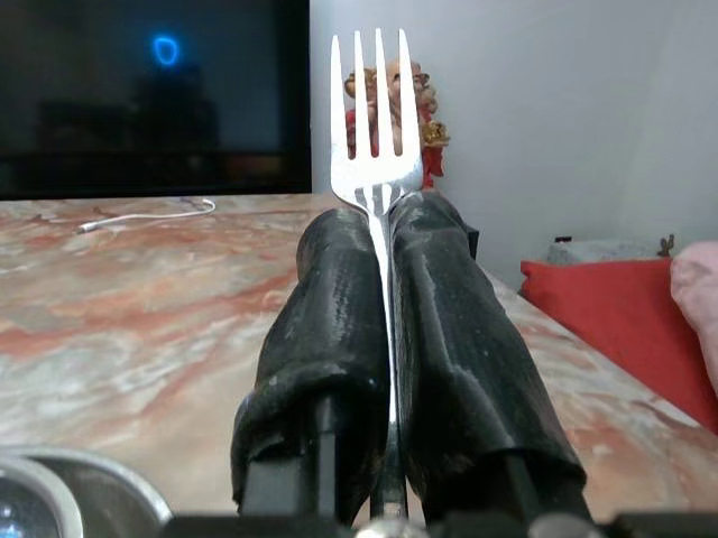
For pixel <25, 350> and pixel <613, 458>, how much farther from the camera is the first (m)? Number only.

0.074

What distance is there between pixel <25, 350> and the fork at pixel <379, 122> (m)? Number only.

0.356

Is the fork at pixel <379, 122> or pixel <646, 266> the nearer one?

fork at pixel <379, 122>

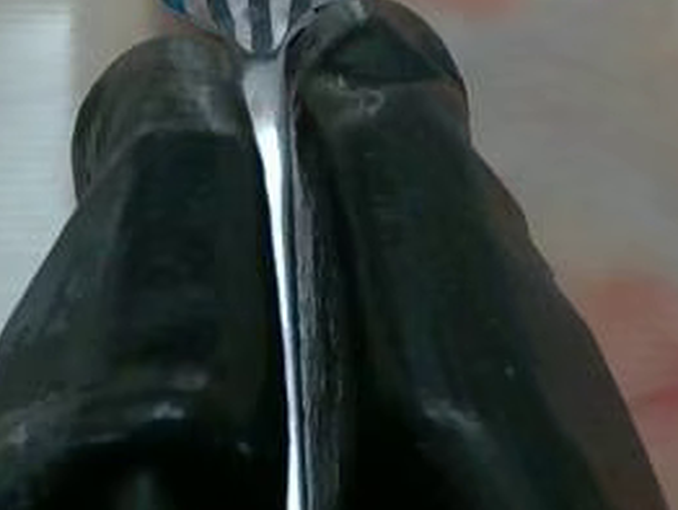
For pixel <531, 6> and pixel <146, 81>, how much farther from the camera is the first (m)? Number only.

0.034

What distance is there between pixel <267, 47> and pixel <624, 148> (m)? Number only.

0.045

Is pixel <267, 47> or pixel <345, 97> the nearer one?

pixel <345, 97>

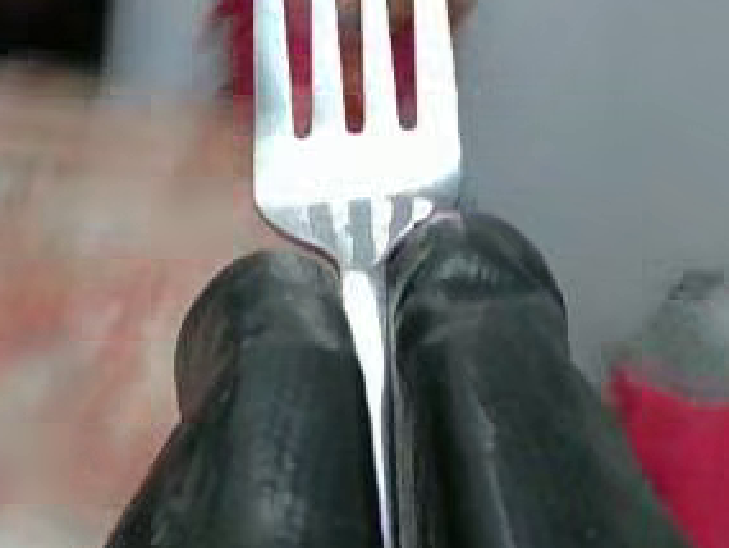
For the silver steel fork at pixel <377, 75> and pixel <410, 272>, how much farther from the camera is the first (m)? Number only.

0.027

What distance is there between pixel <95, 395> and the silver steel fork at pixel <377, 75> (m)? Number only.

0.263

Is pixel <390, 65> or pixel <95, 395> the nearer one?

pixel <390, 65>

